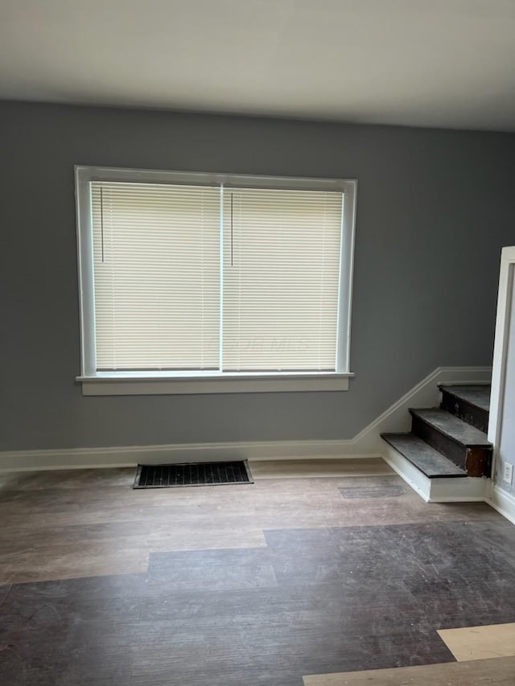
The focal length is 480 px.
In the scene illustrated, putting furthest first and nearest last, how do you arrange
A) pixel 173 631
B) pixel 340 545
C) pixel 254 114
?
1. pixel 254 114
2. pixel 340 545
3. pixel 173 631

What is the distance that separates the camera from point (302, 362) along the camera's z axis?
3.46 meters

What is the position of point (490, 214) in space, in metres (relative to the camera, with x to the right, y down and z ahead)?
(1.71, -0.94, 3.50)

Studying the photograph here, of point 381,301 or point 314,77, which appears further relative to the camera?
point 381,301

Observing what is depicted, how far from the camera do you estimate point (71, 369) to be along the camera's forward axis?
3.20 meters

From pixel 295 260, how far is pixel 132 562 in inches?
84.1

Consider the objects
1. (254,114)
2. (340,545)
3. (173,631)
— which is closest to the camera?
(173,631)

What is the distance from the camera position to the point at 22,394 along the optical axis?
3.18 meters

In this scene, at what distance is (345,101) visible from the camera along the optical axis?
9.44 ft

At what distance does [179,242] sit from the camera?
3.21m

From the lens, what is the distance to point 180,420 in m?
3.35

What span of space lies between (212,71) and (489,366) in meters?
2.78

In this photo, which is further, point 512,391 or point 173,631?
point 512,391

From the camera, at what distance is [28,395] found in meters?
3.18

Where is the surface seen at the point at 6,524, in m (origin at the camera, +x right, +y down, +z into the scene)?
(-1.34, 0.97, 2.54)

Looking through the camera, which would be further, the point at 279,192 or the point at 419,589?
the point at 279,192

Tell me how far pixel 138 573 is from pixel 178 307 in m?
1.70

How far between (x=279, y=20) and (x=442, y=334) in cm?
241

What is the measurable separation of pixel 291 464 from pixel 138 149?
2.37m

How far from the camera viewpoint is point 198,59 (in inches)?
91.4

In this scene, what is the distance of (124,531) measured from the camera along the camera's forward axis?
98.6 inches

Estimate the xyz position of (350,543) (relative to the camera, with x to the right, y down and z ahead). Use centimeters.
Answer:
(48, 103, 244)

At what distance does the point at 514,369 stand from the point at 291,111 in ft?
6.80
